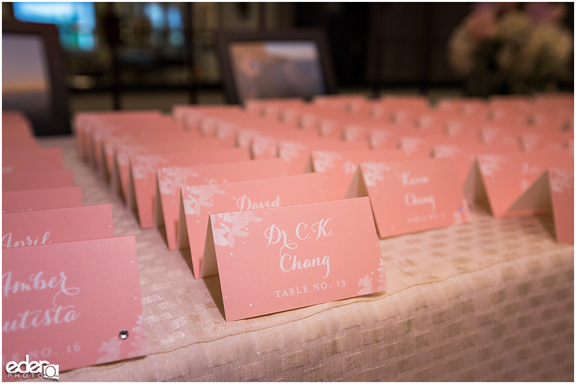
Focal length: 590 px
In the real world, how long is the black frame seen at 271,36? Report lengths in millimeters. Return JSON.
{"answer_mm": 219}
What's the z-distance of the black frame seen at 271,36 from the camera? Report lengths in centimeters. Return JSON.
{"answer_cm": 117.9}
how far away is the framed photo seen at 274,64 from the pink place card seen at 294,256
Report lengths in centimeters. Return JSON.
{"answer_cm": 85.7}
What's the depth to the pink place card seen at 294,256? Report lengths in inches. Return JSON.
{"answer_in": 14.5}
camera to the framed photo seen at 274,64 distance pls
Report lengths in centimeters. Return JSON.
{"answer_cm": 117.2}
